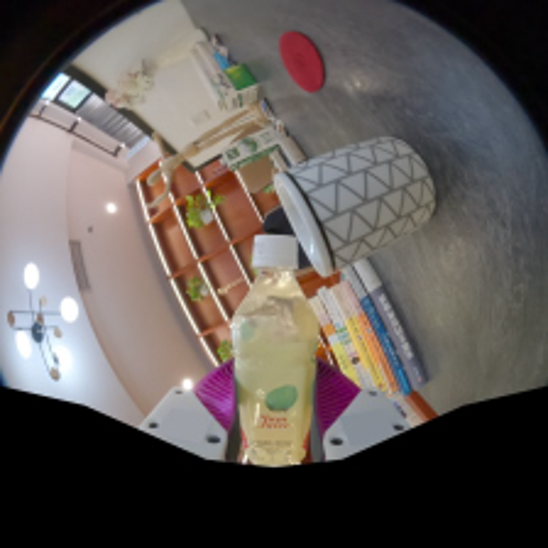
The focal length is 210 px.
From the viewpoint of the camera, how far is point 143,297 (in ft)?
6.609

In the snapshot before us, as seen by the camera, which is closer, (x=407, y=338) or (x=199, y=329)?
(x=407, y=338)

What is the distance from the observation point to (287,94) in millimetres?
224

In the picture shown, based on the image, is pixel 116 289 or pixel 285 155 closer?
pixel 285 155

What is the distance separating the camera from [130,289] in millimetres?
1877

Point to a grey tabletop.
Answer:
(417, 99)

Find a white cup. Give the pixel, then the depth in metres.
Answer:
(363, 189), 0.106 metres

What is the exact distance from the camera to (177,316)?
7.959ft

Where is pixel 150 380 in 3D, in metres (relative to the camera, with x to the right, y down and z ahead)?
(-1.181, 1.018, 1.569)

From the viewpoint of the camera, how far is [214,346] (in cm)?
254.1

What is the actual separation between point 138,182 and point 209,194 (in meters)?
1.245

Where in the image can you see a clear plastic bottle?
[275,343]

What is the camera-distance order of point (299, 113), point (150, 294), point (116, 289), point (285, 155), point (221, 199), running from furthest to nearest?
1. point (221, 199)
2. point (150, 294)
3. point (116, 289)
4. point (285, 155)
5. point (299, 113)

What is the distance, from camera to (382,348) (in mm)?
278

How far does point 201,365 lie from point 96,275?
5.412 ft

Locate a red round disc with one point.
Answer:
[299, 55]

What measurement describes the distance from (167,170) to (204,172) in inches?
91.16

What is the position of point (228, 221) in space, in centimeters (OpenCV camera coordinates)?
(-55.4, -61.1, 245.5)

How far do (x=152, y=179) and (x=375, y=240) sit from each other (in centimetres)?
50.5

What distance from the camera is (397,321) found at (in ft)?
0.840

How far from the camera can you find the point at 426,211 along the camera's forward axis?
0.370 ft
